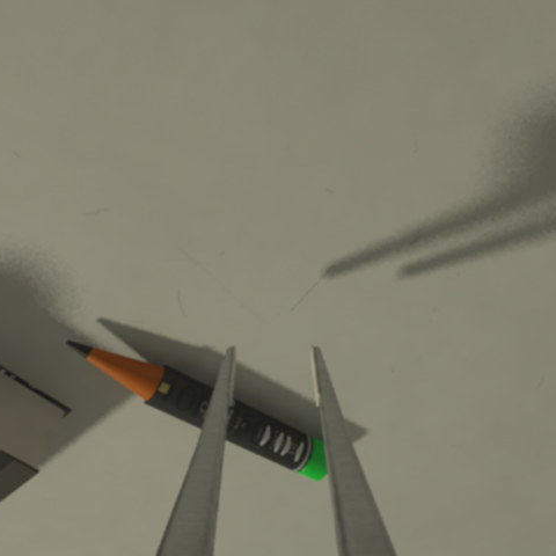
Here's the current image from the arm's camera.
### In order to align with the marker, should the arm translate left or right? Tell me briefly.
The marker? left.

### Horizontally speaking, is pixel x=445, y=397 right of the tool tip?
Yes.

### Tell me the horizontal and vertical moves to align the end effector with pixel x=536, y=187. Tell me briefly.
About 3.5 inches right and 1.8 inches up.

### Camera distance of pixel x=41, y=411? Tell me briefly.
7.2 inches or so.

